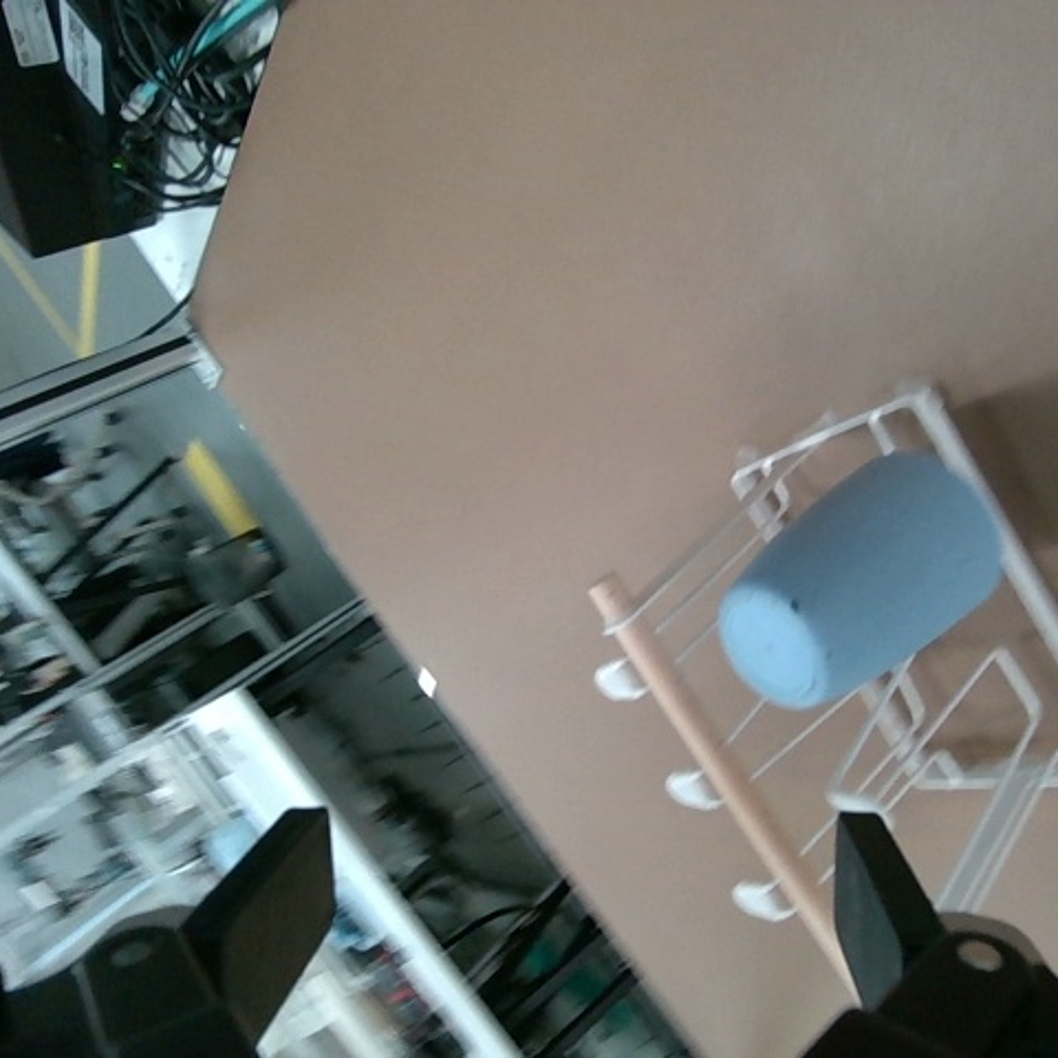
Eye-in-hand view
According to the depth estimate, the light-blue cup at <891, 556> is 317mm from the camera.
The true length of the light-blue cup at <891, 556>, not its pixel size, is 119mm.
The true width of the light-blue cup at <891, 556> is 67mm.
